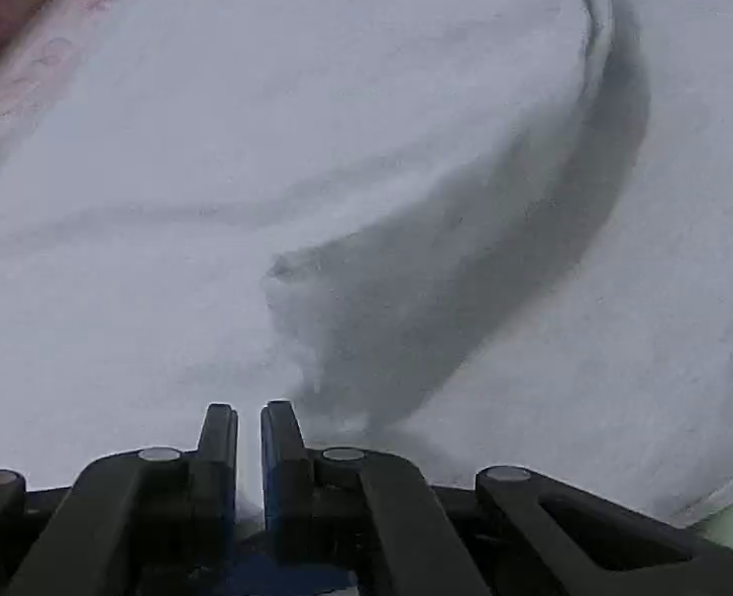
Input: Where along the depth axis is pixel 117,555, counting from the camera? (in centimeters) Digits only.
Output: 7.1
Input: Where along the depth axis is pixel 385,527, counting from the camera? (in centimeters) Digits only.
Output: 7.9
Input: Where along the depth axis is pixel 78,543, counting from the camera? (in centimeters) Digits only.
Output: 6.9
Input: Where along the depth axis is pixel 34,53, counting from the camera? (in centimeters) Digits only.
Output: 53.2
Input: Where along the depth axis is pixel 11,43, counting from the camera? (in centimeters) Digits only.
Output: 62.3
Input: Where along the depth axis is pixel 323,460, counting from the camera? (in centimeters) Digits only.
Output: 10.3
